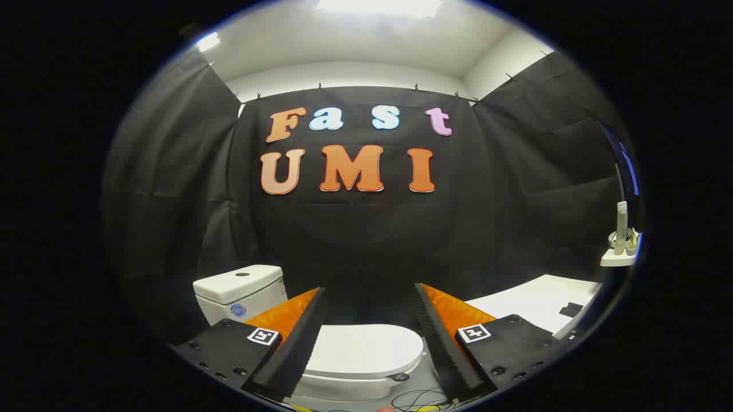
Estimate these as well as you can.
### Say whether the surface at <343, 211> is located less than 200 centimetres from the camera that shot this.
yes

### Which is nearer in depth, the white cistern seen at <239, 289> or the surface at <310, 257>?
The white cistern seen at <239, 289> is nearer.

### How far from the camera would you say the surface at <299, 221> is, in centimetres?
Around 104.7 centimetres.

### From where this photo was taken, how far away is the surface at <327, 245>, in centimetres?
Close to 103.9 centimetres.

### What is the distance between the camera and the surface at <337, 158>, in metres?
It's roughly 1.083 metres from the lens.

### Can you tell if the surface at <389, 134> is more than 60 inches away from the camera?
no

